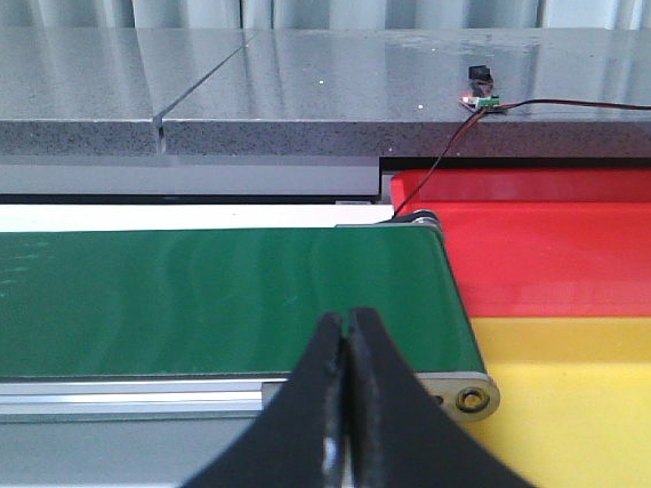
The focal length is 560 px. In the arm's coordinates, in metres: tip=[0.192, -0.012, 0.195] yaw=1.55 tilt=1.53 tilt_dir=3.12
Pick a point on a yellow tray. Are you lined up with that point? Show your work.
Yellow tray: at (605, 391)
Going straight down, the gripper lands: below the picture
Offset right in the picture ≈ 0.147 m
Offset up in the picture ≈ 0.182 m
Picture right, in the arm's axes = (cos(yaw), sin(yaw)) = (cos(1.55), sin(1.55)) = (0.021, 1.000)
Picture up, in the arm's axes = (-sin(yaw), cos(yaw)) = (-1.000, 0.021)
Move = offset right × picture right + offset up × picture up = 0.147 × (0.021, 1.000) + 0.182 × (-1.000, 0.021) = (-0.179, 0.151) m
Goal = tip + move = (0.192, -0.012) + (-0.179, 0.151) = (0.013, 0.139) m
Length of the move = √((-0.179)² + 0.151²) = 0.234 m
Lined up (within 0.02 m)? 0.234 ≥ 0.02, so no
